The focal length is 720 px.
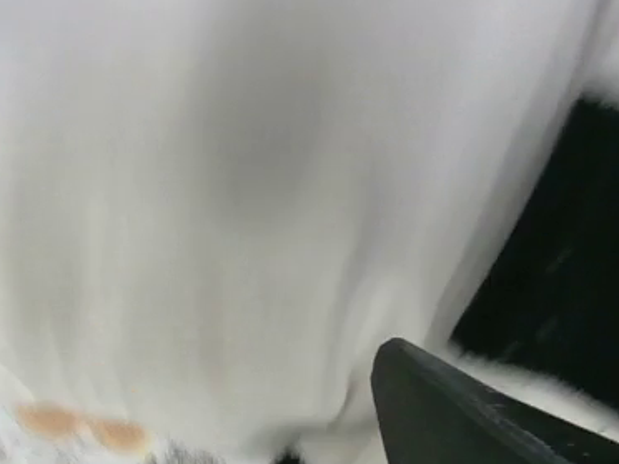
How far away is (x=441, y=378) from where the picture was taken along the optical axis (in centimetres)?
12.0

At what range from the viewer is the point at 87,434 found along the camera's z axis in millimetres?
362

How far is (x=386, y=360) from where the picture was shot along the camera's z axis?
5.43 inches

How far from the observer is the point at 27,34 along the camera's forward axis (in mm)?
215

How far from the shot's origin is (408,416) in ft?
0.41

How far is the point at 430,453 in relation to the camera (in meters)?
0.11

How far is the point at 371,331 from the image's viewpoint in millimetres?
212

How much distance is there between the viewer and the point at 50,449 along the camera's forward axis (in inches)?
14.24

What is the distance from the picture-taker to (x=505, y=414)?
0.10 metres
